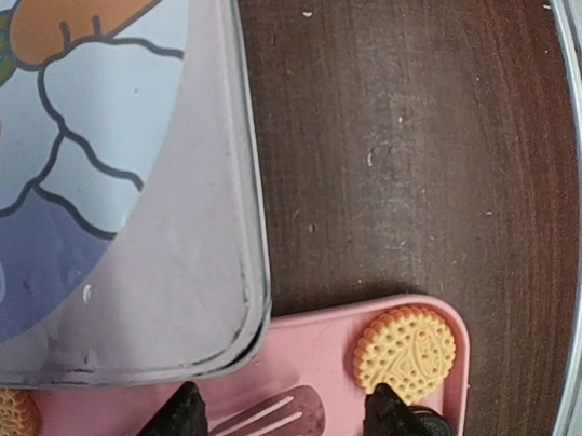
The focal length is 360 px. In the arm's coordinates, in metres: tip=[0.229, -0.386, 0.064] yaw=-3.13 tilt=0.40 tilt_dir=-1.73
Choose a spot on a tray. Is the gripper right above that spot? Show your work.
Tray: at (309, 348)
Spot straight below the gripper: (276, 337)
Offset right in the image ≈ 0.014 m
Offset up in the image ≈ -0.006 m
Image right, in the arm's axes = (cos(yaw), sin(yaw)) = (cos(-3.13), sin(-3.13)) = (-1.000, -0.012)
Image up, in the arm's axes = (-sin(yaw), cos(yaw)) = (0.012, -1.000)
Move = offset right * image right + offset up * image up = 0.014 * (-1.000, -0.012) + (-0.006) * (0.012, -1.000) = (-0.014, 0.006) m
New position = tip + move = (0.229, -0.386) + (-0.014, 0.006) = (0.215, -0.380) m
Distance to move = sqrt((-0.014)^2 + 0.006^2) = 0.015 m
Lined up (within 0.02 m)? 0.015 < 0.02, so yes
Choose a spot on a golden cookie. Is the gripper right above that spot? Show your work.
Golden cookie: at (405, 351)
Spot straight below the gripper: (276, 337)
Offset right in the image ≈ 0.054 m
Offset up in the image ≈ -0.007 m
Image right, in the arm's axes = (cos(yaw), sin(yaw)) = (cos(-3.13), sin(-3.13)) = (-1.000, -0.012)
Image up, in the arm's axes = (-sin(yaw), cos(yaw)) = (0.012, -1.000)
Move = offset right * image right + offset up * image up = 0.054 * (-1.000, -0.012) + (-0.007) * (0.012, -1.000) = (-0.054, 0.006) m
New position = tip + move = (0.229, -0.386) + (-0.054, 0.006) = (0.175, -0.380) m
Distance to move = sqrt((-0.054)^2 + 0.006^2) = 0.054 m
Lined up (within 0.02 m)? 0.054 >= 0.02, so no
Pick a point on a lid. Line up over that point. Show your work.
Lid: at (97, 254)
Spot straight below the gripper: (276, 337)
Offset right in the image ≈ -0.043 m
Offset up in the image ≈ 0.045 m
Image right, in the arm's axes = (cos(yaw), sin(yaw)) = (cos(-3.13), sin(-3.13)) = (-1.000, -0.012)
Image up, in the arm's axes = (-sin(yaw), cos(yaw)) = (0.012, -1.000)
Move = offset right * image right + offset up * image up = -0.043 * (-1.000, -0.012) + 0.045 * (0.012, -1.000) = (0.044, -0.044) m
New position = tip + move = (0.229, -0.386) + (0.044, -0.044) = (0.273, -0.430) m
Distance to move = sqrt(0.044^2 + (-0.044)^2) = 0.062 m
Lined up before moving (within 0.02 m)? 0.062 >= 0.02, so no
